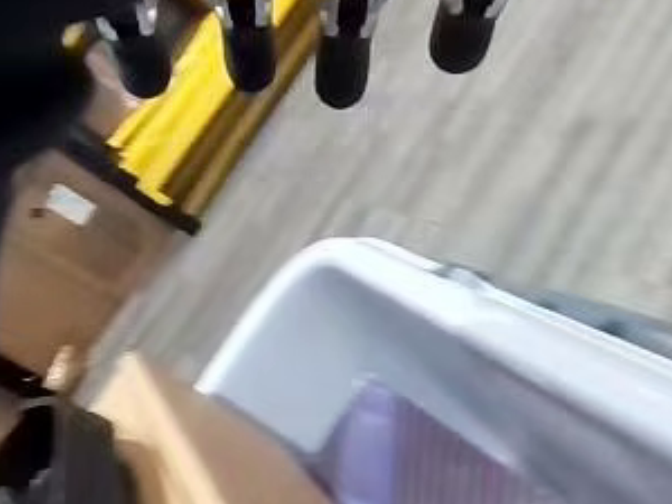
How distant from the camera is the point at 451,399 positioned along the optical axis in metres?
0.30

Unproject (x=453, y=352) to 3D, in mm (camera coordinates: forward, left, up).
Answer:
(277, -43, -37)

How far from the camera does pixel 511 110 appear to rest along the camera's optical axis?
1113mm

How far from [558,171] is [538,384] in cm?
80.3

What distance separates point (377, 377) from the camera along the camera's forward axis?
0.34 metres

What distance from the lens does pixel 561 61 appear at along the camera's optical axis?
1.09m

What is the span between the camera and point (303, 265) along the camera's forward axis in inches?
13.94

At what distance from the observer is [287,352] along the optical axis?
34.8cm

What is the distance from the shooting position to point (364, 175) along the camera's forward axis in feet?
4.37

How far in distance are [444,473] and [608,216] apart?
2.261 feet

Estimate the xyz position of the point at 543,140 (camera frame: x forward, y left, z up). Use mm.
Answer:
(1036, -290, 161)

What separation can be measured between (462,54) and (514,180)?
2.936 ft

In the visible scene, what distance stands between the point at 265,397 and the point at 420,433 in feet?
0.26

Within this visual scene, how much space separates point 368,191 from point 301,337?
95.7 cm

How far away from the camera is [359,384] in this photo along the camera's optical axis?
0.34m

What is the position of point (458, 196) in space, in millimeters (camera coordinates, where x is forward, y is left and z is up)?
(1103, -183, 87)

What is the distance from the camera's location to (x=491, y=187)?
1064 mm

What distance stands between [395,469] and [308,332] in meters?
0.08
